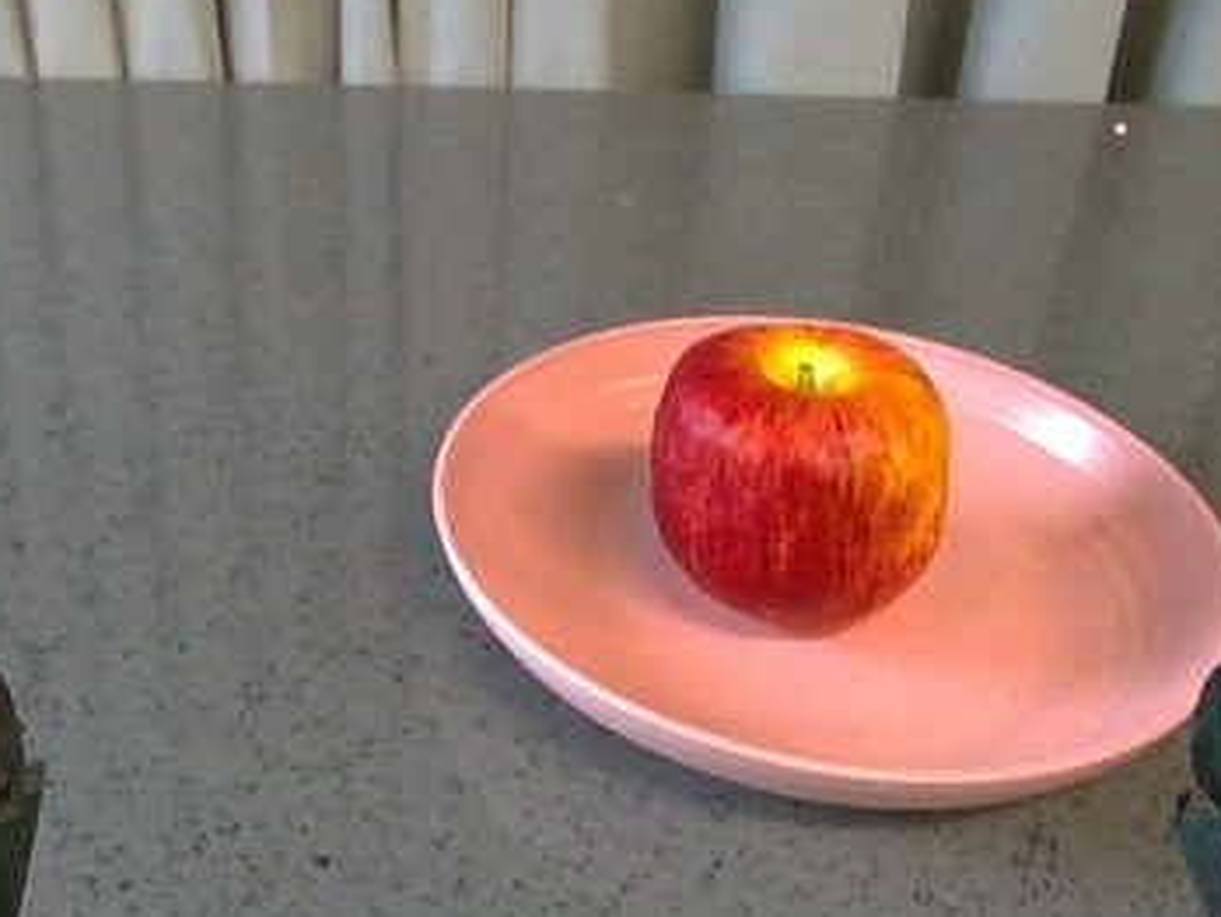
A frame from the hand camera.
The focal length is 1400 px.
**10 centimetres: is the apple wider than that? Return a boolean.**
False

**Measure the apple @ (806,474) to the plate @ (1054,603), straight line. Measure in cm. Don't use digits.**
Nine centimetres.

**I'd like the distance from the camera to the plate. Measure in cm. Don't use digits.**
Thirty-five centimetres.

